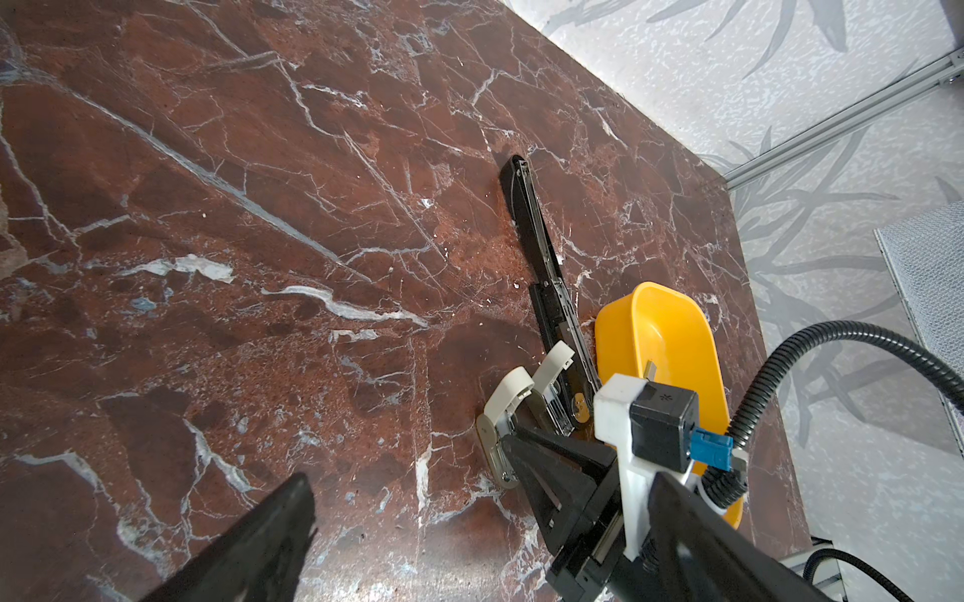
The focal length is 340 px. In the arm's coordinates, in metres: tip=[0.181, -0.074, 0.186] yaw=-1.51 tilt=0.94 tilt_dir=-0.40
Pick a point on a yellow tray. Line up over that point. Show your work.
Yellow tray: pixel (650, 327)
Going straight down, the gripper lands at: (341, 455)
Offset right in the picture ≈ 0.391 m
Offset up in the picture ≈ 0.141 m
Picture right, in the arm's axes = (cos(yaw), sin(yaw)) = (cos(-1.51), sin(-1.51)) = (0.061, -0.998)
Picture up, in the arm's axes = (-sin(yaw), cos(yaw)) = (0.998, 0.061)
Move = offset right · picture right + offset up · picture up = 0.391 · (0.061, -0.998) + 0.141 · (0.998, 0.061) = (0.165, -0.382) m
New position = tip + move = (0.181, -0.074) + (0.165, -0.382) = (0.346, -0.456) m
Length of the move = √(0.165² + (-0.382)²) = 0.416 m
Lined up already (within 0.02 m)? 0.416 ≥ 0.02, so no
